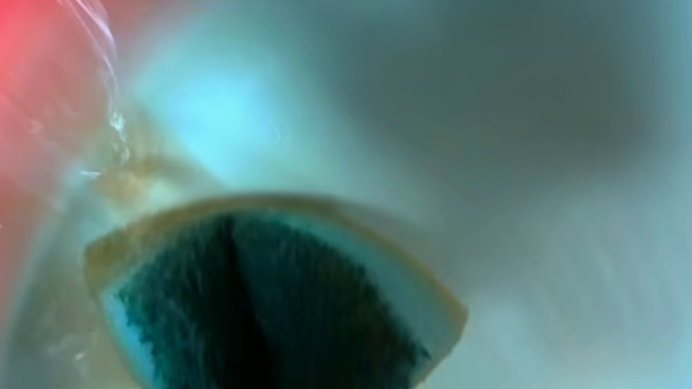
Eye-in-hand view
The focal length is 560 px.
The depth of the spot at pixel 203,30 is 0.079 m.
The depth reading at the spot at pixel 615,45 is 0.105 m.
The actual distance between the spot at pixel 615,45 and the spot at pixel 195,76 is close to 0.074 m.
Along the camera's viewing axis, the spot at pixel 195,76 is 0.080 m out.
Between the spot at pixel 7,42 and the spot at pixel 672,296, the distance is 0.136 m.
